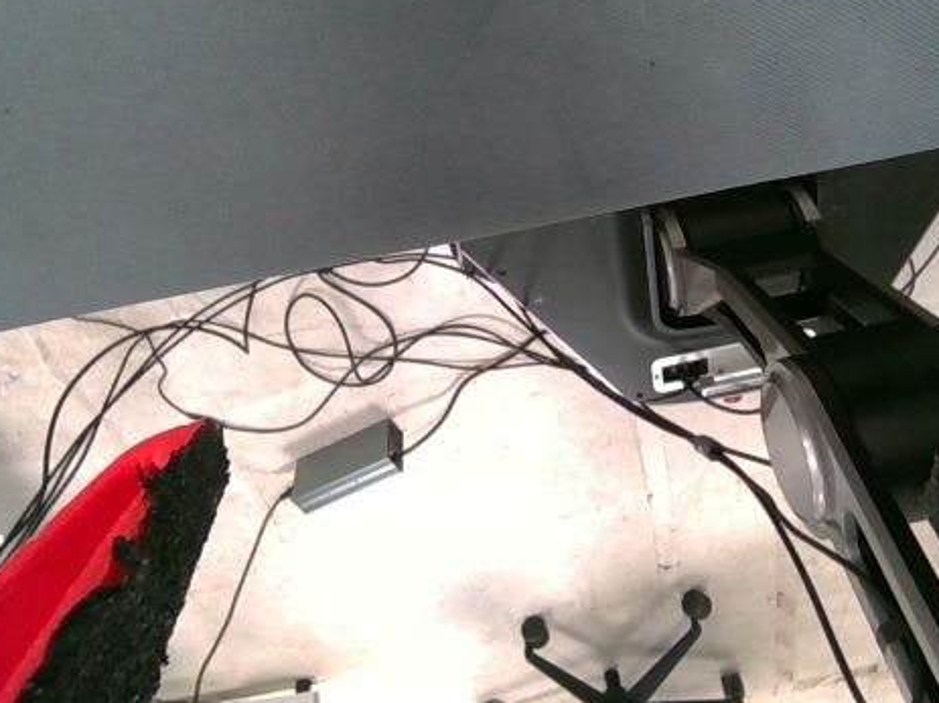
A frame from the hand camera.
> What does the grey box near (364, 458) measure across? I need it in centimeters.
9.4
